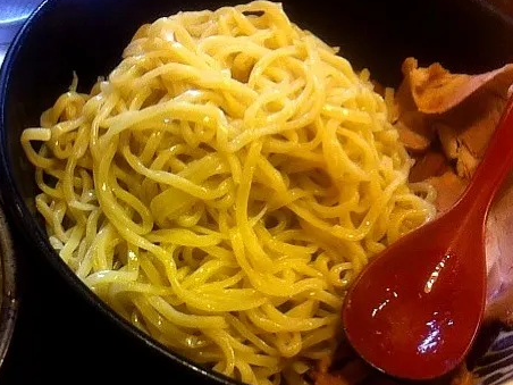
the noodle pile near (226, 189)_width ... 13.0 centimetres
